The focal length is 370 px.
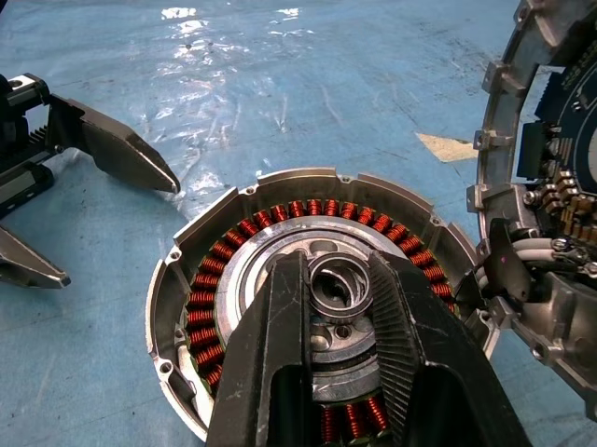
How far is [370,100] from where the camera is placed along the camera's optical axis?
235 mm

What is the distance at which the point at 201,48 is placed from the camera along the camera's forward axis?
11.56 inches

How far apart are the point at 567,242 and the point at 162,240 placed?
0.14 meters

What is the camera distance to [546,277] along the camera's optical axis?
80 millimetres

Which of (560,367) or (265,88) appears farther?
(265,88)

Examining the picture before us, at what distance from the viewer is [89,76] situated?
10.40 inches

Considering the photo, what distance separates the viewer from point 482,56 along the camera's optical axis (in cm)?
27.4

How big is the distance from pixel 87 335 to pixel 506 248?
136 mm

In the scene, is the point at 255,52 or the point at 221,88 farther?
the point at 255,52

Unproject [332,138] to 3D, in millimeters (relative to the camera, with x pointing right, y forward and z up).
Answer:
(21, 206, 48)

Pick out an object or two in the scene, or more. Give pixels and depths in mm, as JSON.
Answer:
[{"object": "motor housing", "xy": [308, 206], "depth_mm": 129}]

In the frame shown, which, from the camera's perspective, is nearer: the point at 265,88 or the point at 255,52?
the point at 265,88

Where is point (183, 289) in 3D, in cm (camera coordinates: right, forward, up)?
(-3.3, 10.9, -1.9)

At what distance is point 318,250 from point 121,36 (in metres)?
0.31

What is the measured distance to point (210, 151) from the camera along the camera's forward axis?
200 millimetres

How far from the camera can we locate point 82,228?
165mm

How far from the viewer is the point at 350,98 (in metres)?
0.24

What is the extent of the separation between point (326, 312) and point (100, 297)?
96 mm
